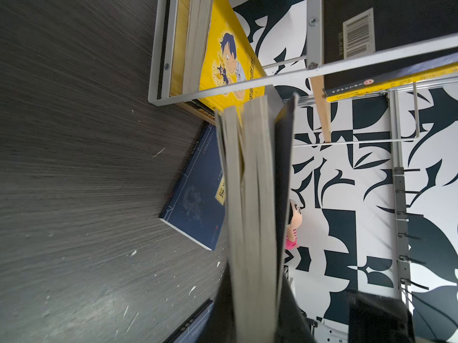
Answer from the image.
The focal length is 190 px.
Fingers closer to the yellow label at column 218, row 195 or the navy book at column 193, row 212?
[A] the yellow label
[B] the navy book
-> B
How far must the end effector move forward until its tips are level with the yellow cartoon-cover paperback?
[A] 12.4 centimeters
[B] 5.9 centimeters
[C] 26.3 centimeters
[D] 2.8 centimeters
-> C
So if I just push forward from here, do I pass within 4.1 centimeters of the yellow cartoon-cover paperback?
[A] No
[B] Yes
-> A
